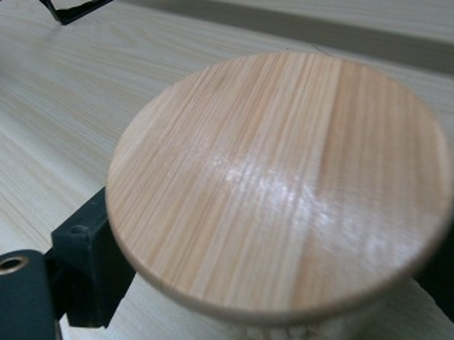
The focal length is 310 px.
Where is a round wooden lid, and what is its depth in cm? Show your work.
Location: (280, 176)
Edges: (107, 189), (453, 189)
Apparent size = 453 - 107 = 346 px
Physical size ~ 6.2 cm
Depth = focal length * physical size / apparent size = 310 * 6.2 / 346 = 5.6 cm
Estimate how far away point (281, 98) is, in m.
0.07
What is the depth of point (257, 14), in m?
0.29
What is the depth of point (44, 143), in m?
0.21
